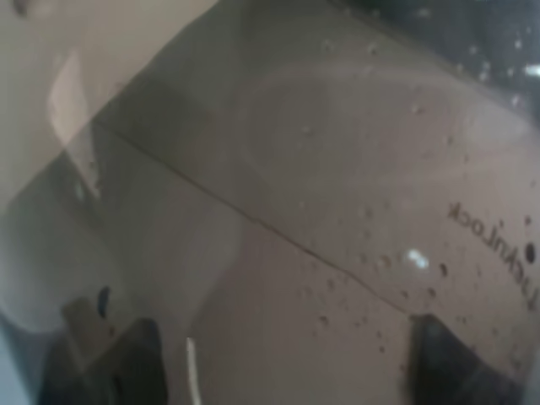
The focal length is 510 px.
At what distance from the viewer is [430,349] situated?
0.330 feet

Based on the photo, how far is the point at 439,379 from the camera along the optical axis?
9.8 centimetres

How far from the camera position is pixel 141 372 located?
0.336ft
